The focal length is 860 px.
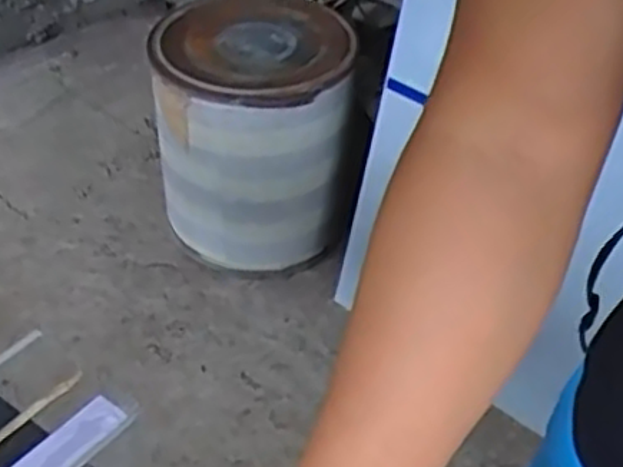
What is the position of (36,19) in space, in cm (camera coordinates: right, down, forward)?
(-79.2, -61.6, 244.7)

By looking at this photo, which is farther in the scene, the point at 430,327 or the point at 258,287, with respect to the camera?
the point at 258,287

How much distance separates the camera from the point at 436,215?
40.7 centimetres

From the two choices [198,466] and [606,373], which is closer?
[606,373]

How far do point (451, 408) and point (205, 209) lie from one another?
1.281 m

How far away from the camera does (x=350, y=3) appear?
6.786 feet

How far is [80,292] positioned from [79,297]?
0.013 meters

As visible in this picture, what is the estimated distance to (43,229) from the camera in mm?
1876

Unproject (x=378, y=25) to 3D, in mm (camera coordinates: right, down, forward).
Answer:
(169, -526, 2168)

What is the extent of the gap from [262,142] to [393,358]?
1208 millimetres

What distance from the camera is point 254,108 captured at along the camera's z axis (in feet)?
4.990

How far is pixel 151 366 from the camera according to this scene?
5.229ft

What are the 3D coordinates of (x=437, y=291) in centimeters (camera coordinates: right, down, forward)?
(5.9, 2.7, 40.8)

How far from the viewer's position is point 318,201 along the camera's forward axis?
5.736 ft

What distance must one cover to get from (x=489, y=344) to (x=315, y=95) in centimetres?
117.1

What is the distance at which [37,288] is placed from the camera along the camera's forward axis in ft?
5.733

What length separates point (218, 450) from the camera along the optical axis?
4.902 feet

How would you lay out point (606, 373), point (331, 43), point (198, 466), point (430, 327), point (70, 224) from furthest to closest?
point (70, 224) → point (331, 43) → point (198, 466) → point (606, 373) → point (430, 327)

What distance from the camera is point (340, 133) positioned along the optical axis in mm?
1660

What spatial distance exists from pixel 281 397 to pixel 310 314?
0.672 feet

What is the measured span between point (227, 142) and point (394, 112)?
30.9 cm

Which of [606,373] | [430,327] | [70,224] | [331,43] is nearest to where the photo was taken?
[430,327]

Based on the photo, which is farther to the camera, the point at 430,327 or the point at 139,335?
the point at 139,335
